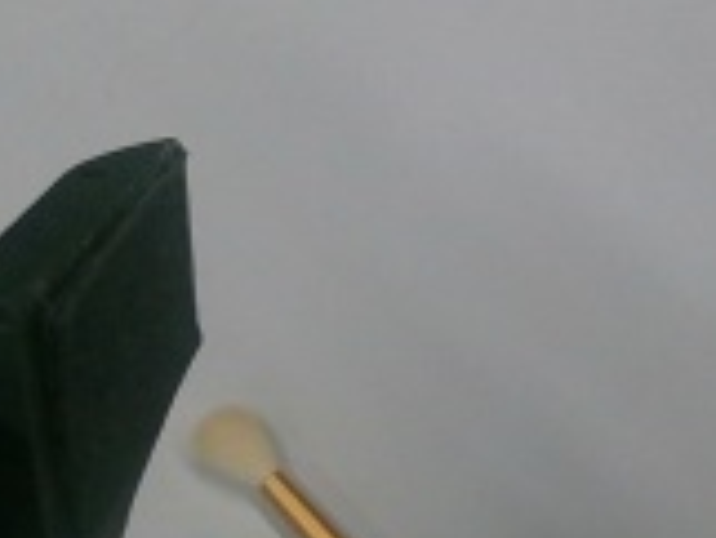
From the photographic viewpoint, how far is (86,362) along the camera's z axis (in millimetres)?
75

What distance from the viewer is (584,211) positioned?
0.262 metres

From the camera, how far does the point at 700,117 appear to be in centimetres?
27.5

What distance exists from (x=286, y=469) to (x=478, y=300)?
0.063 m

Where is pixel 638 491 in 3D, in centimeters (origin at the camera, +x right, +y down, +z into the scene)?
(6.4, 5.0, 22.2)

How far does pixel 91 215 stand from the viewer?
8.2 cm

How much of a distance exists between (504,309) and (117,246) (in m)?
0.178

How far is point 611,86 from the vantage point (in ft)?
0.931

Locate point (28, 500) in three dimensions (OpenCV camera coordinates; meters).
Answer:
(-0.023, 0.016, 0.071)

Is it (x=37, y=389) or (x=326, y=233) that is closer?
(x=37, y=389)

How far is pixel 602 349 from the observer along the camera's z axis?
240mm

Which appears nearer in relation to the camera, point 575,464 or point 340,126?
point 575,464

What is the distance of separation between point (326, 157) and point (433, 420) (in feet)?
0.277

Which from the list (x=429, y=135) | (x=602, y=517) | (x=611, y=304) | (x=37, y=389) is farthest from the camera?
(x=429, y=135)

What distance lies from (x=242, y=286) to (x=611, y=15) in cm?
14.6

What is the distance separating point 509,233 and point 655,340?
0.048 metres

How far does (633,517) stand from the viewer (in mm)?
219

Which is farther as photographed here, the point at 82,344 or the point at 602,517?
the point at 602,517

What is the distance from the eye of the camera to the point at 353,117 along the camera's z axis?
0.284 metres

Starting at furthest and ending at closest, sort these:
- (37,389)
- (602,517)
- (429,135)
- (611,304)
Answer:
(429,135), (611,304), (602,517), (37,389)

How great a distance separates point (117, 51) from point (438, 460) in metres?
0.164

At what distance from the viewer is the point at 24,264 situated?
7.5 centimetres

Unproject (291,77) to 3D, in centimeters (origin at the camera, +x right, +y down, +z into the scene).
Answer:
(-2.0, -5.9, 29.3)
